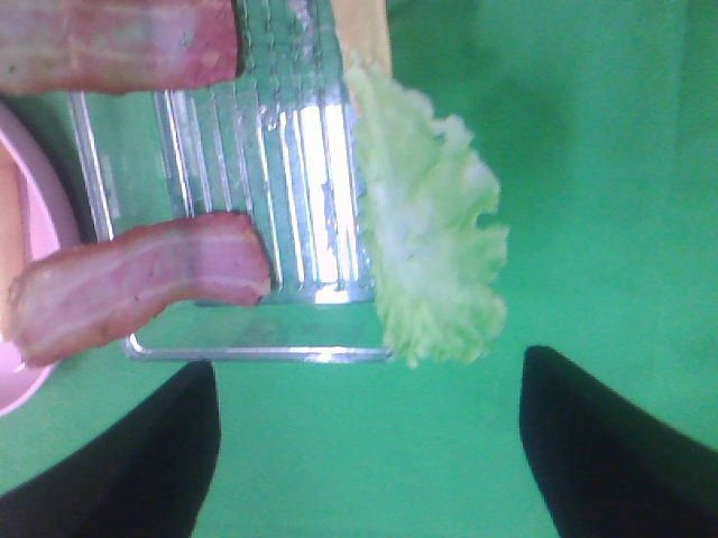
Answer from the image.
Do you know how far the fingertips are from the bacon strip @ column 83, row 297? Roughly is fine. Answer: 162 mm
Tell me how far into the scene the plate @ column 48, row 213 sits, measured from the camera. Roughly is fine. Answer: 268 mm
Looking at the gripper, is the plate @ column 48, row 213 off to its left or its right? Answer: Left
